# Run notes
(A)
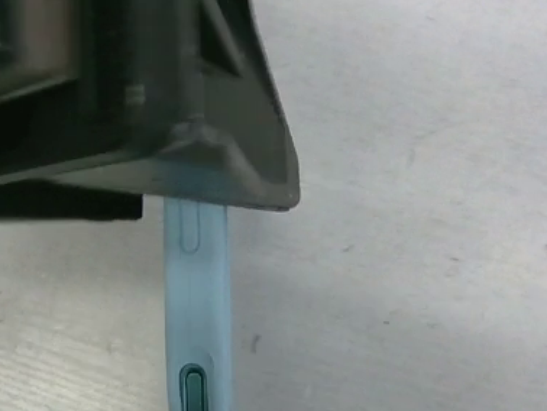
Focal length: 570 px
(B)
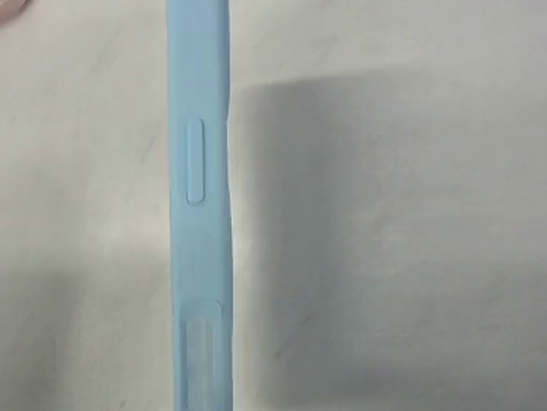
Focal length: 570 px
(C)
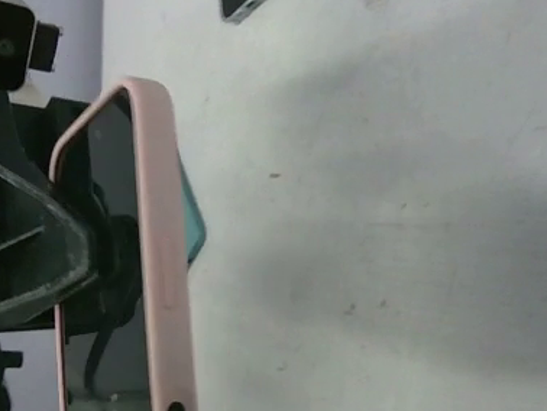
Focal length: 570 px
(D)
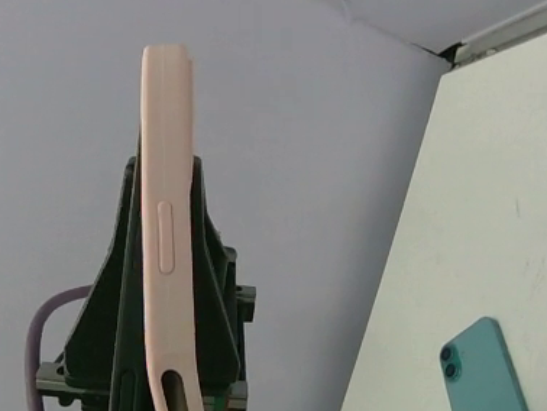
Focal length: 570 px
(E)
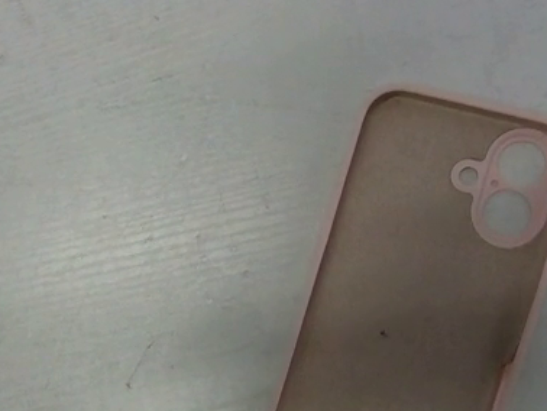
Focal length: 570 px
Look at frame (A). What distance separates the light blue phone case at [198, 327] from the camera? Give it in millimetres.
102
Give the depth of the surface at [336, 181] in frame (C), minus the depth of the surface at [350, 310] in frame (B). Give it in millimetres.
130
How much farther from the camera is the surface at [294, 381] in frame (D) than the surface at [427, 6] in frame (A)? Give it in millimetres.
511
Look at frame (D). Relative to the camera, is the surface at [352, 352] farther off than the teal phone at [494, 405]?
yes
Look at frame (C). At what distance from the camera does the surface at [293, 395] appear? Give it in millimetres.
405
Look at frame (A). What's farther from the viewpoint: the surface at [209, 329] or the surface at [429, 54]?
surface at [429, 54]
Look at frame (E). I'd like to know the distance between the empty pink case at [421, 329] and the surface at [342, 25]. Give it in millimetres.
106
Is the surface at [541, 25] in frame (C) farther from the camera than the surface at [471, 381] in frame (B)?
yes
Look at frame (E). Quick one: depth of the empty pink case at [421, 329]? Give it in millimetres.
202
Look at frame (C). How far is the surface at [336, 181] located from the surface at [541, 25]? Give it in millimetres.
136
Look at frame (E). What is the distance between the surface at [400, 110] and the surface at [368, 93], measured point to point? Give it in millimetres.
12
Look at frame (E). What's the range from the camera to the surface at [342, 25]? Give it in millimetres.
195
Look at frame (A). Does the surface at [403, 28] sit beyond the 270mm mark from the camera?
no
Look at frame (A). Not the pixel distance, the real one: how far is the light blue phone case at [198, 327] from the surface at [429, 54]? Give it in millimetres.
130
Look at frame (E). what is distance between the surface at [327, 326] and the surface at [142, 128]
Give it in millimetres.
97
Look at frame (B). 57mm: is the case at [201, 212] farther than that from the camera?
yes
